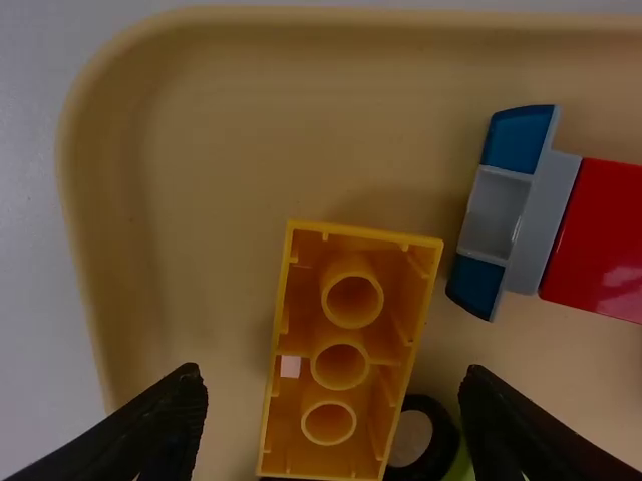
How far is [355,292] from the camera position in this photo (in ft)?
0.285

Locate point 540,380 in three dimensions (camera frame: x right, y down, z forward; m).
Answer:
(0.066, 0.043, 0.122)

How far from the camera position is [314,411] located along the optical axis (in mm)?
98

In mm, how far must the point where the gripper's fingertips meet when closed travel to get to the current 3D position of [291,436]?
18

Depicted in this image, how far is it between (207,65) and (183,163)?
2.3 cm

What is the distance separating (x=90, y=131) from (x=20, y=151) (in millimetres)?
22

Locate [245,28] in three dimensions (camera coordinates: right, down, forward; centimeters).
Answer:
(-1.8, -4.7, 8.4)

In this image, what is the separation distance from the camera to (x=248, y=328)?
4.30 inches

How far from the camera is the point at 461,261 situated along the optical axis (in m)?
0.099

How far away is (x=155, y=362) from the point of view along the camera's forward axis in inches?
4.32

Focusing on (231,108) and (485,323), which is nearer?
(231,108)

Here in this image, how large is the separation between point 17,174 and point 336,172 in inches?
3.06

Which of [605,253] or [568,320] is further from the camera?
[568,320]

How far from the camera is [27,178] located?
95mm

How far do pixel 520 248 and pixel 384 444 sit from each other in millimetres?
57

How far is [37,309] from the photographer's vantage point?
0.105 meters

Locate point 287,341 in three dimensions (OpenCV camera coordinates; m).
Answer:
(-0.009, 0.021, 0.087)

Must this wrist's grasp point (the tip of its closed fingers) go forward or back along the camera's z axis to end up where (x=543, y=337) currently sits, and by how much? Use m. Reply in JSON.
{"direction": "forward", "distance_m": 0.023}

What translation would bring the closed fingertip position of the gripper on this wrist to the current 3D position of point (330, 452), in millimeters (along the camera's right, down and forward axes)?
(0, 18, 3)

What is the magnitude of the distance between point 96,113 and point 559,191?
10.4 cm

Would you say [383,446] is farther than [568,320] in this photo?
No

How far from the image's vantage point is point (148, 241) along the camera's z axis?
0.325 ft

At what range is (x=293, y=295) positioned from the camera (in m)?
0.091

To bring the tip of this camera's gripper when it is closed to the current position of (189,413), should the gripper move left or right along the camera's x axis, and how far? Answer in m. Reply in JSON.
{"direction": "left", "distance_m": 0.031}

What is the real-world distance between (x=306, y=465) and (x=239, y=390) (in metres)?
0.030
